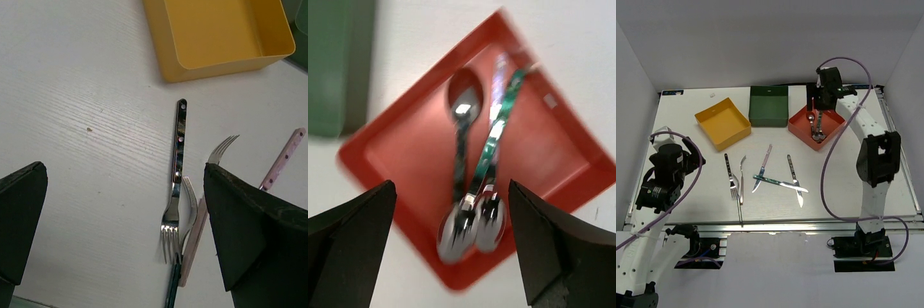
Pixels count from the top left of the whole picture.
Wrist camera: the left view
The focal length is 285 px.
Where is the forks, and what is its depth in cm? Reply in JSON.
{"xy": [179, 171], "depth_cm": 37.4}
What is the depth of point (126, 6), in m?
0.396
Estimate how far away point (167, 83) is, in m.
0.395
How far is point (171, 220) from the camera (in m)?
0.366
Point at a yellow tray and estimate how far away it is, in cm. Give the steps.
Position in the image: (219, 19)
Opposite edges: (148, 23), (280, 1)
Size in pixels = √((280 - 148)² + (23 - 1)²) = 134 px
Real size ≈ 19.1 cm
Distance from the camera = focal length × real size / size in pixels = 285 × 19.1 / 134 = 40.6 cm
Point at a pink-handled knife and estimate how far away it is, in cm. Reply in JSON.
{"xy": [284, 156], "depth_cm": 42.3}
